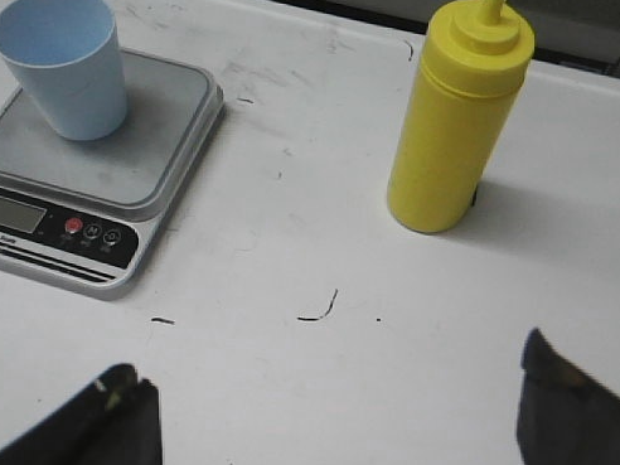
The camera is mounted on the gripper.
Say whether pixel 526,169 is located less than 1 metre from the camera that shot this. Yes
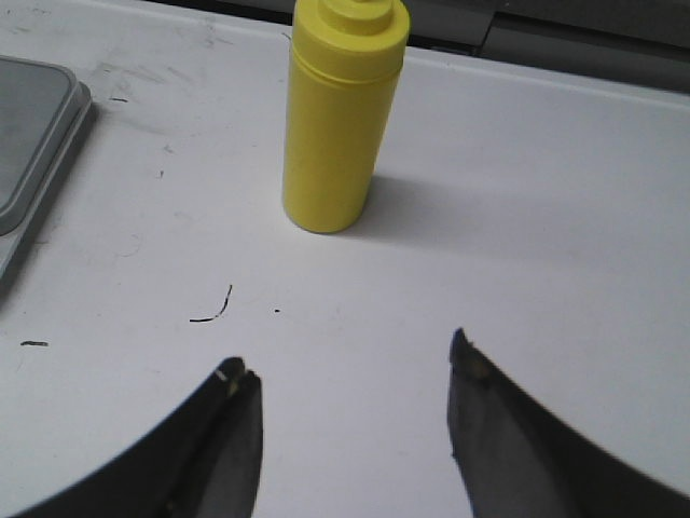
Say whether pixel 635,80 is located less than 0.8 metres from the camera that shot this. Yes
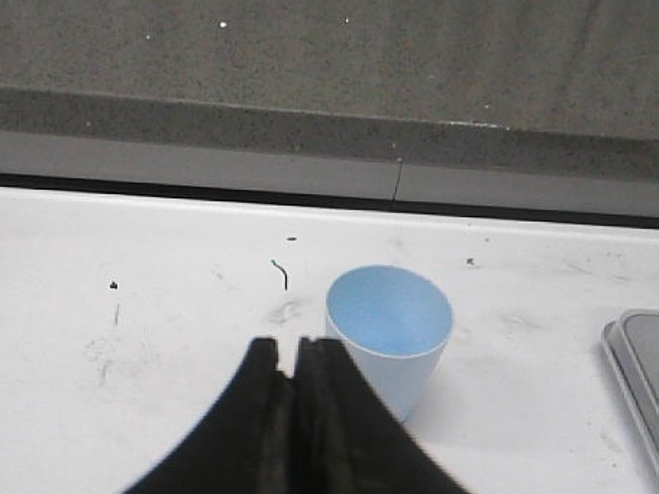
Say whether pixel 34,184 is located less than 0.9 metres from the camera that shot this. Yes
